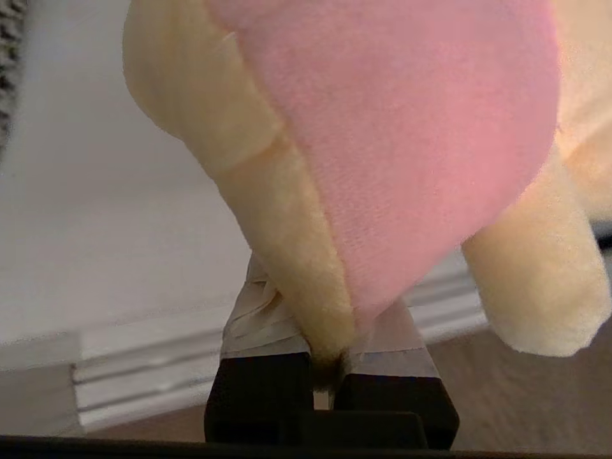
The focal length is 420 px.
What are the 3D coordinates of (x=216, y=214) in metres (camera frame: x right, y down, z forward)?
(-0.057, -0.010, 0.258)

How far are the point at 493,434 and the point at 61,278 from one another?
81.8cm

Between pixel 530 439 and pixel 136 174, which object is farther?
pixel 530 439

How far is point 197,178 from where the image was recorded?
0.26 metres

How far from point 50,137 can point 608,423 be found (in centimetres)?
105.8

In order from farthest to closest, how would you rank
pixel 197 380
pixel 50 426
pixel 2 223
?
pixel 197 380 > pixel 50 426 > pixel 2 223

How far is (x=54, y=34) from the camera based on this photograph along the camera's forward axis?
26.2cm

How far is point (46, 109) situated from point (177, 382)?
1.595 ft

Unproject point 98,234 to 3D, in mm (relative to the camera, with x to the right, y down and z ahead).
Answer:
(-122, 3, 234)

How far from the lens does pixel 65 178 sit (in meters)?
0.24

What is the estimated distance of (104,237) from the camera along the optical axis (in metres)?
0.23

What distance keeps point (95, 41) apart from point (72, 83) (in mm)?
36

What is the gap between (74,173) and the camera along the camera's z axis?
24.0 cm

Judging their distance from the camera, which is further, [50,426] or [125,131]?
[50,426]

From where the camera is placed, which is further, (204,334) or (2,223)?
(204,334)

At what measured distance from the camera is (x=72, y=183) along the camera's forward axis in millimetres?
239

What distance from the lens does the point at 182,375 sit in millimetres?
623

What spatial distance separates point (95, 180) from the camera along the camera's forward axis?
0.24 m

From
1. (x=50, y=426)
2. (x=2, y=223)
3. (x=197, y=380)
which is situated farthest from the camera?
(x=197, y=380)

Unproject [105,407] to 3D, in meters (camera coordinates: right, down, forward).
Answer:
(-0.299, 0.265, 0.588)

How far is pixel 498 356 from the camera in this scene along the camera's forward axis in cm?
83.7

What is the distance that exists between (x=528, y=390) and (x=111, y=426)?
29.82 inches

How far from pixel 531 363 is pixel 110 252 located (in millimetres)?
867
